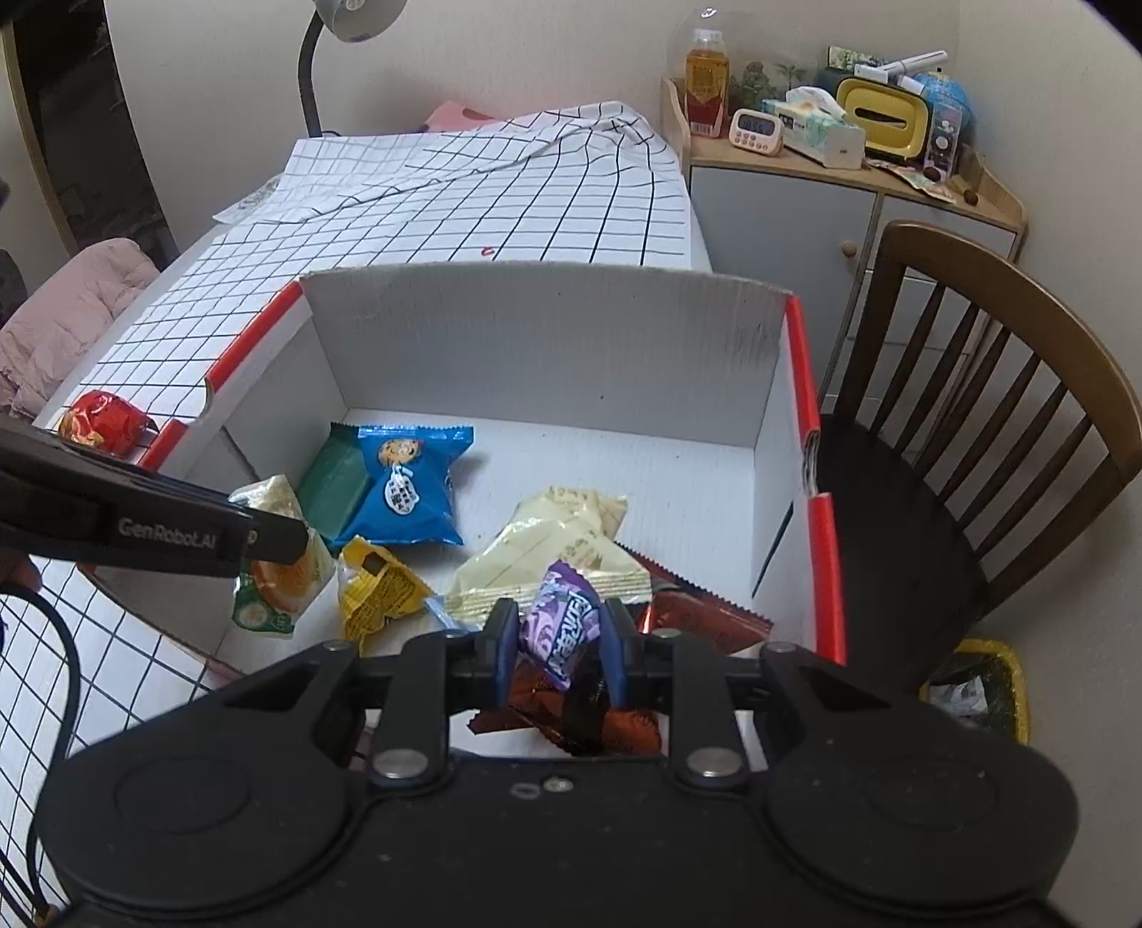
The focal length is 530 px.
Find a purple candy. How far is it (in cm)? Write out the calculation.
Position in the image: (561, 629)
Edge pixels: (537, 665), (586, 579)
Size in pixels = √((586 - 537)² + (665 - 579)²) = 99 px
True size ≈ 2.7 cm
Depth = focal length · true size / size in pixels = 530 · 2.7 / 99 = 14.5 cm
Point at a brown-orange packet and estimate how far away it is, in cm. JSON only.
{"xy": [572, 722], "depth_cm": 16.2}
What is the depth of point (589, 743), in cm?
16.4
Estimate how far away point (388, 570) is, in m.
0.222
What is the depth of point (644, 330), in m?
0.260
